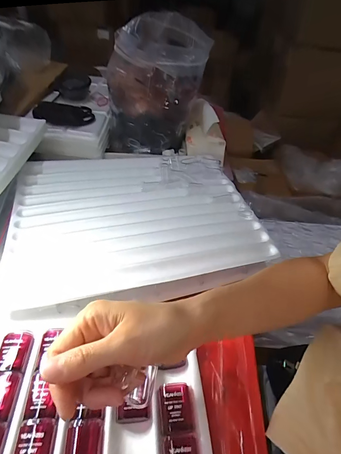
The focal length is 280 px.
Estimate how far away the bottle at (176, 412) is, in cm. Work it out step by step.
Endpoints: (176, 383), (176, 433)
Real size ≈ 4.9 cm
Size in pixels = 433 - 383 = 50 px
Distance from the camera = focal length · real size / size in pixels = 280 · 4.9 / 50 = 27.4 cm
